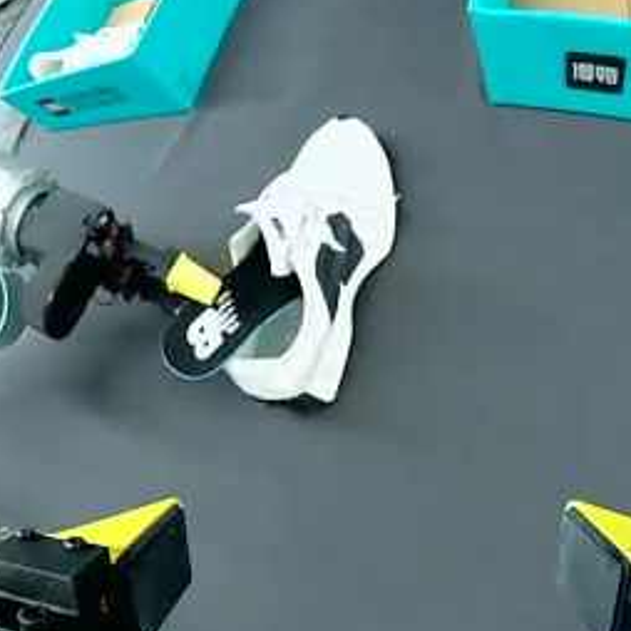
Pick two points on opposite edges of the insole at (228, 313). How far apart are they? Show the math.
Actual size ≈ 11.8 cm
Edges: (169, 366), (272, 276)
Apparent size = √((272 - 169)² + (366 - 276)²) = 137 px
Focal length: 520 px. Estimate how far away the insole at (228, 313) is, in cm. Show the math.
Distance = focal length × actual size / apparent size = 520 × 11.8 / 137 = 44.8 cm
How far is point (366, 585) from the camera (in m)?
0.44
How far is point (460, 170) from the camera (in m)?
0.50
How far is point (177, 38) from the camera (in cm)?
58.1
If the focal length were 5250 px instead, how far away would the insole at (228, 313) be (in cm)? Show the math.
Distance = focal length × actual size / apparent size = 5250 × 11.8 / 137 = 452.2 cm
